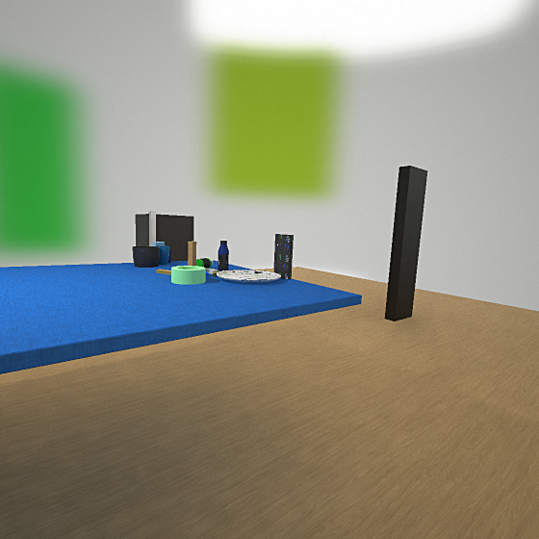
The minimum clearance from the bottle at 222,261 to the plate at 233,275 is 4 cm.
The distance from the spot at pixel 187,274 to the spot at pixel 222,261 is 28 cm.
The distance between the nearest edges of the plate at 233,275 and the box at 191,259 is 11 cm.
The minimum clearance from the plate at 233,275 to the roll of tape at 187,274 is 4 cm.
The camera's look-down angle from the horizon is 8 deg.
